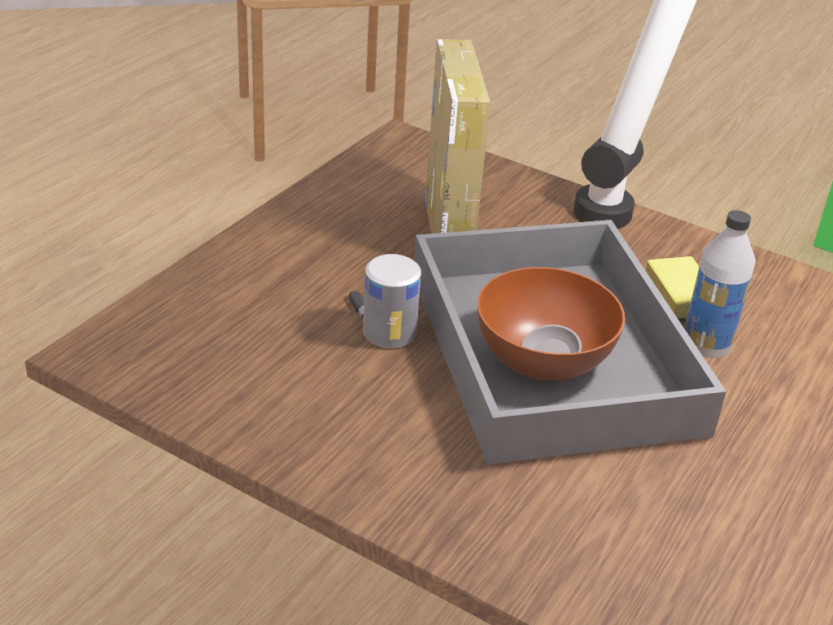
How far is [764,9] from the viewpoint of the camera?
4.32 m

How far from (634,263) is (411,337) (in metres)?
0.34

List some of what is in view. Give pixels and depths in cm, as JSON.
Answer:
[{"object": "box", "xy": [456, 138], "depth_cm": 164.2}, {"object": "plug", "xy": [357, 302], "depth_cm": 167.6}]

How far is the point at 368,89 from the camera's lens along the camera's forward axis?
3586mm

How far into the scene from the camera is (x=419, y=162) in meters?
2.03

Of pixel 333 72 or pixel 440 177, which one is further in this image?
pixel 333 72

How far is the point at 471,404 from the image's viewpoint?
1.49 meters

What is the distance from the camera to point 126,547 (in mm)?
2094

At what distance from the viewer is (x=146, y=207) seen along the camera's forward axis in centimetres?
299.4

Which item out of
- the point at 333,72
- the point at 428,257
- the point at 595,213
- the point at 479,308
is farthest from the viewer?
the point at 333,72

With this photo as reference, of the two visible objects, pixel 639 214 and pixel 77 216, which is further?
pixel 77 216

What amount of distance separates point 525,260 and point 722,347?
1.046 ft

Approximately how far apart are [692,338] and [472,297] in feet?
1.03

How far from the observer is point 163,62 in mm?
3674

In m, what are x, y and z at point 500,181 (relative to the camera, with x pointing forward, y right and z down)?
(1.997, 0.141, -0.219)

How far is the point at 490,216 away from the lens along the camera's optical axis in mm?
1905

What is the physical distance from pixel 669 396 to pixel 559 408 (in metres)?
0.14

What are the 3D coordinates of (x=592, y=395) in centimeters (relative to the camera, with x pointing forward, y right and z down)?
(155.6, 23.0, 10.9)
